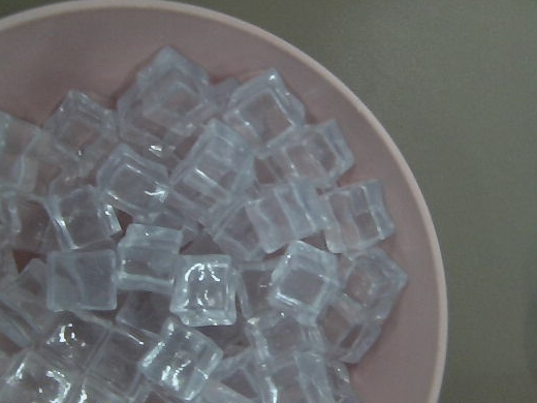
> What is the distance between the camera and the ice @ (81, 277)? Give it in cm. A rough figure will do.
Roughly 19 cm from the viewpoint.
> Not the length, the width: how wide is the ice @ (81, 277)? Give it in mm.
About 25 mm.
